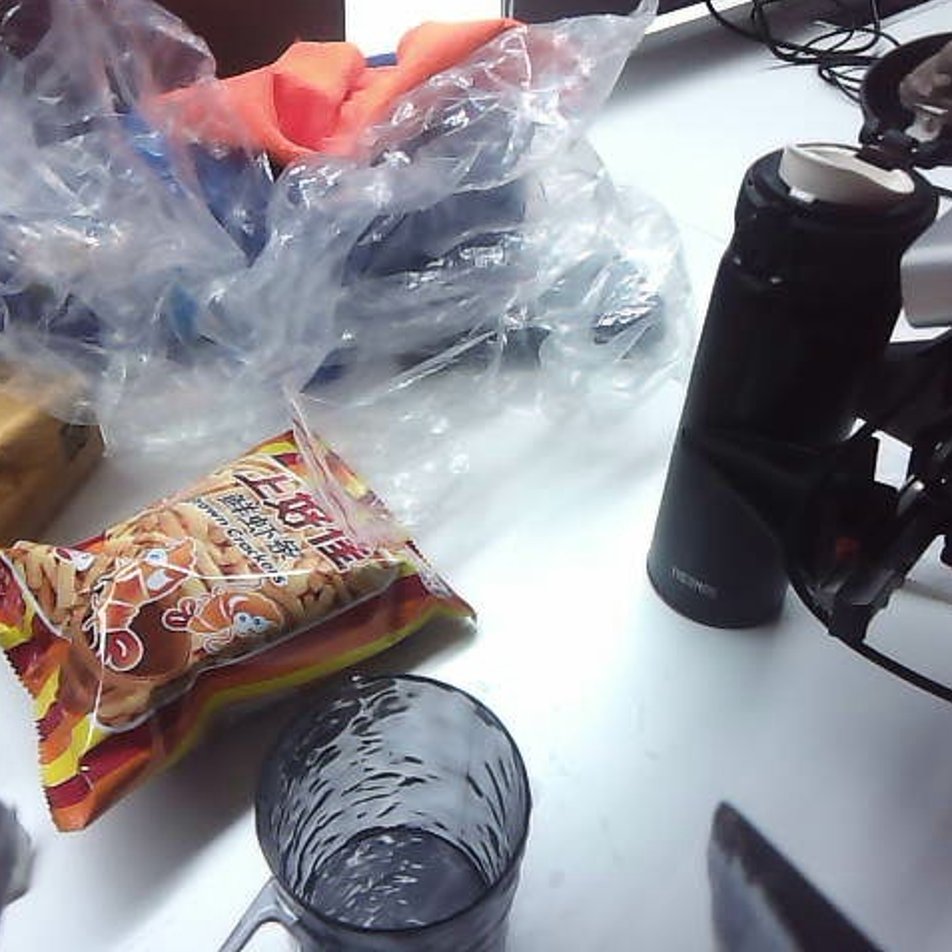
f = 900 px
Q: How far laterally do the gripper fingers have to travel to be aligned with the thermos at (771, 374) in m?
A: 0.124 meters right.
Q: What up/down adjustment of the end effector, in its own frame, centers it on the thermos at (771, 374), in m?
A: 0.045 meters down.
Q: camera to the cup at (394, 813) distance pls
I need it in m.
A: Around 0.319 meters.
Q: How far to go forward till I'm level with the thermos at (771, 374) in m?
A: Around 0.234 meters.
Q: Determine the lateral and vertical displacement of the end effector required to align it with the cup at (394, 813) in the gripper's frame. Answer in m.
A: 0.008 meters left, 0.179 meters down.
